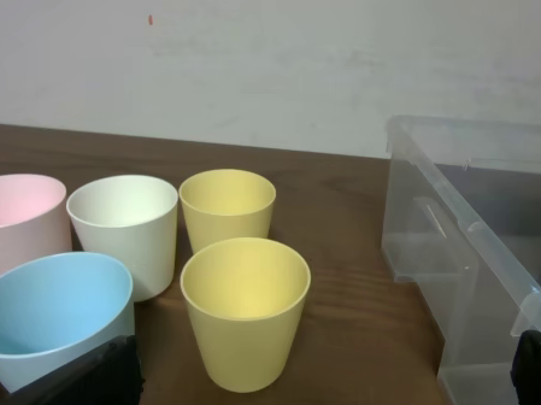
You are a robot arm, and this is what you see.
Query: Stitching this image onto the left end of a panorama, would the pale white cup located at (122, 207) sit nearer the stitch line than the far edge?
Result: No
Query: In image coordinates where y increases downward, which object has the bigger y value: the pale white cup located at (122, 207) or the yellow cup located at (246, 276)?
Result: The yellow cup
Query: If the gripper drifted off the yellow cup located at (246, 276) and ended up over the pale white cup located at (122, 207), which way did it drift, right or left?
Result: Left
Query: Which of the gripper's sides, right or left, faces the yellow cup located at (246, 276) from the wrist camera's view?
Result: Left
